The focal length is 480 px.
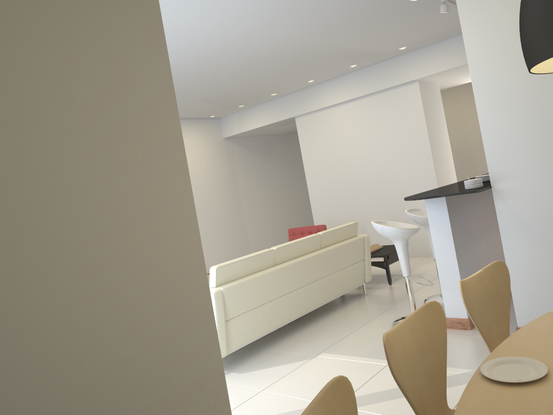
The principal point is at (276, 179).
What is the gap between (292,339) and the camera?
185 inches

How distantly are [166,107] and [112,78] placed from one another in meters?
0.25

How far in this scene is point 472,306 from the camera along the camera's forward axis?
228 centimetres

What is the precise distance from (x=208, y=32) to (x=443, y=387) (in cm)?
405

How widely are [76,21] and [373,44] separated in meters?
5.36

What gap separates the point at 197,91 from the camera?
7.40m

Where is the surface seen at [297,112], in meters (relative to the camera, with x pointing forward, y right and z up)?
(8.88, 0.39, 1.24)

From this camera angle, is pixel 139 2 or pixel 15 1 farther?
pixel 139 2

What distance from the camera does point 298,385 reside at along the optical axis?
11.8ft

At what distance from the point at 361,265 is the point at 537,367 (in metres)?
4.21

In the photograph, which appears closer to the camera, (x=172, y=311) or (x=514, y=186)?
(x=172, y=311)

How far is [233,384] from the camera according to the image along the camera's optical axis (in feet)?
12.6

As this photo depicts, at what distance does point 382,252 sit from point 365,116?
2.68 meters

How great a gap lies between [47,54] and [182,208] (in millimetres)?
757

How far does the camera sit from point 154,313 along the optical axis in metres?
1.81

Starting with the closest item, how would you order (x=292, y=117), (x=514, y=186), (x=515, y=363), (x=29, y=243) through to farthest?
(x=29, y=243) < (x=515, y=363) < (x=514, y=186) < (x=292, y=117)

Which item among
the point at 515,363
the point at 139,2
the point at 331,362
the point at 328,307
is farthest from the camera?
the point at 328,307

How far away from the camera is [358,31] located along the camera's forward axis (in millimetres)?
5800

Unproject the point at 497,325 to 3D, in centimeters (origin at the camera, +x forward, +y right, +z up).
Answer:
(241, 111, -74)

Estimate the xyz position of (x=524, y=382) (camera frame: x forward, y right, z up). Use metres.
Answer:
(1.55, 0.80, -0.66)

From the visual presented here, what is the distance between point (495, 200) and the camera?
147 inches

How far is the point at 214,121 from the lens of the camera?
33.2 ft

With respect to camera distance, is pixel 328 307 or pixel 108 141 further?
pixel 328 307
